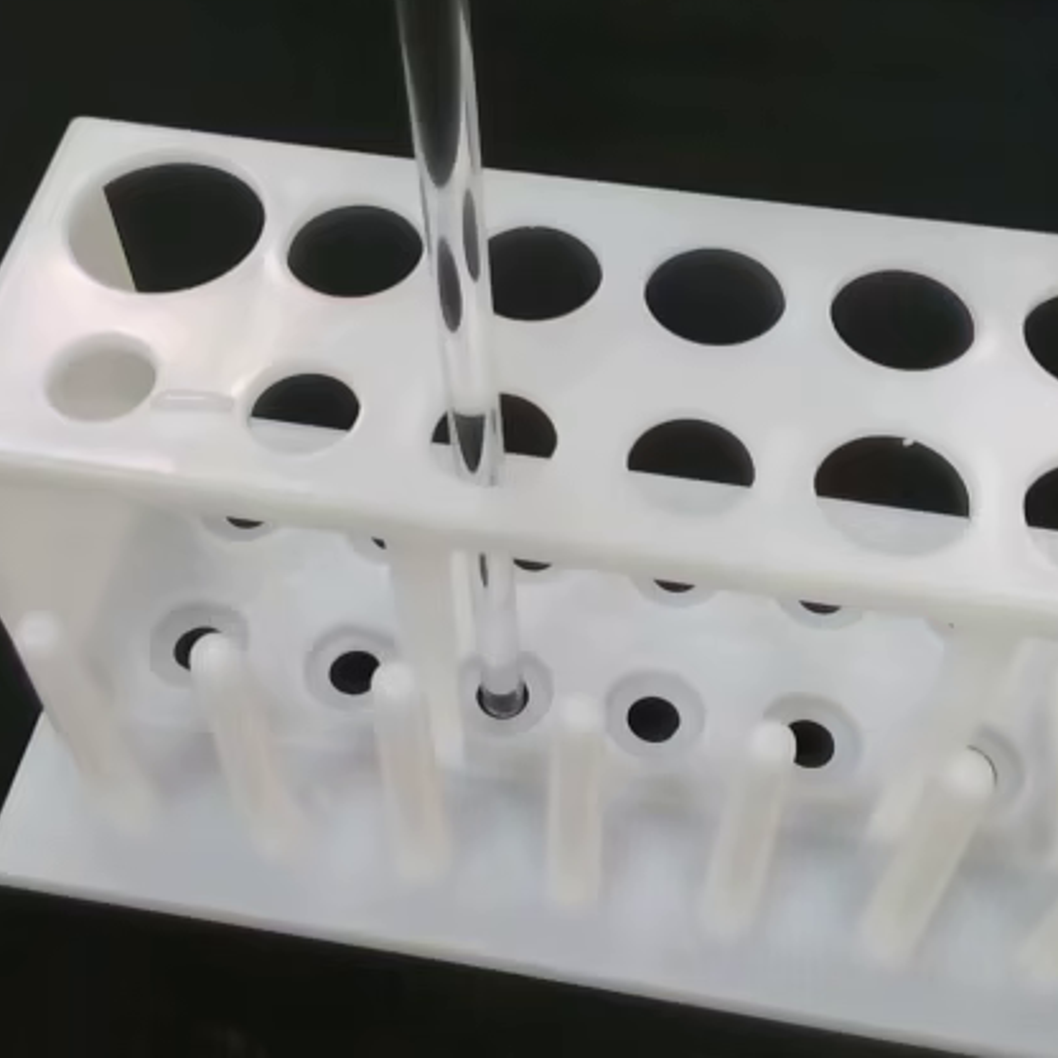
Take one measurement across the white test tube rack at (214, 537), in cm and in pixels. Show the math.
True size: about 13.2 cm
Edges: (593, 982), (688, 194)
Size in pixels = sqrt((688 - 593)^2 + (982 - 194)^2) = 794 px
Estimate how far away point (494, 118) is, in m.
0.388
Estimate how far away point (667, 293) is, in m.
0.252
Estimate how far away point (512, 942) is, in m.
0.264
